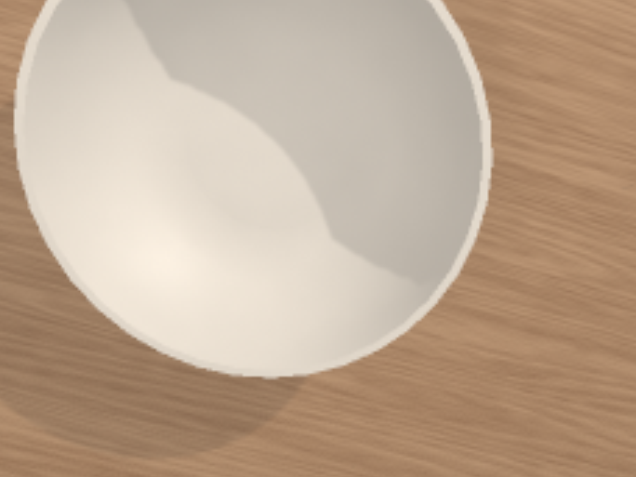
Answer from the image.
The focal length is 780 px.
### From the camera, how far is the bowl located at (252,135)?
The camera is 0.289 m from the bowl located at (252,135).

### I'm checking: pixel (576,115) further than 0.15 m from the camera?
Yes

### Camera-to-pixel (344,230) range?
Depth: 0.295 m.

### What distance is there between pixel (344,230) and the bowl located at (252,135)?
Estimated: 0.047 m.

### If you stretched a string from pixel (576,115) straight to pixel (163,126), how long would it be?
Approximately 0.148 m.

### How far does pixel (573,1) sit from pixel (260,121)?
It's about 0.115 m.

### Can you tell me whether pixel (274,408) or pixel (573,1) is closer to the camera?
Pixel (573,1) is closer to the camera.

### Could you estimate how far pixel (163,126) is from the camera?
0.290 m or so.

